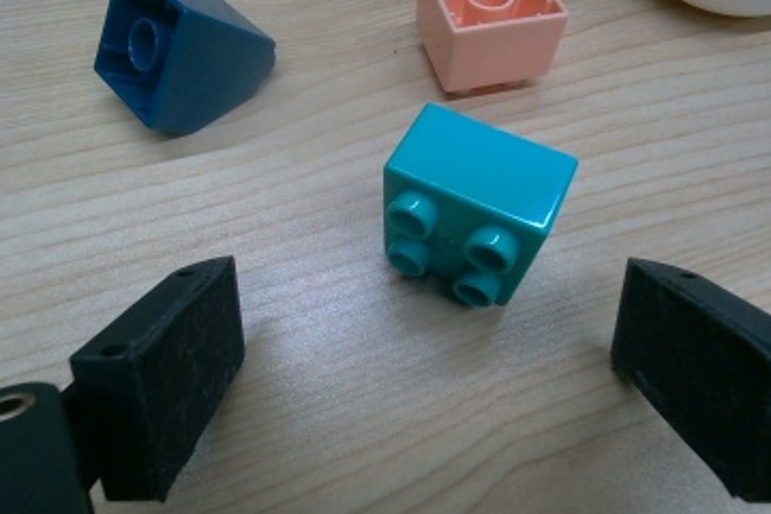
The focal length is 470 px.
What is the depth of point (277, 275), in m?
0.111
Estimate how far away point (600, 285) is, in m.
0.110
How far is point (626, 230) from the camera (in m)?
0.117
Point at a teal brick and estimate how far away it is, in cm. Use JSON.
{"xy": [476, 215], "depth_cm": 8.4}
